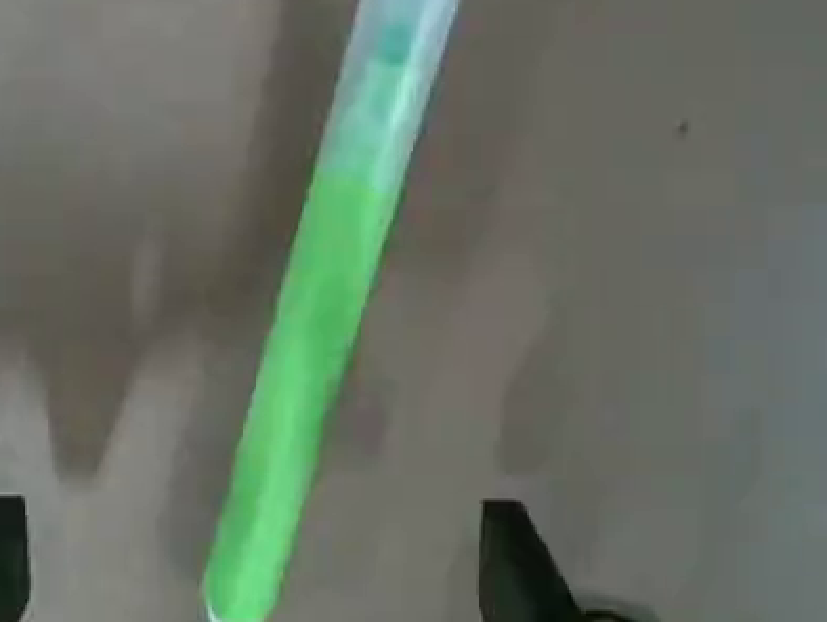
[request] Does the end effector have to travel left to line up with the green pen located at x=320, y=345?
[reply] no
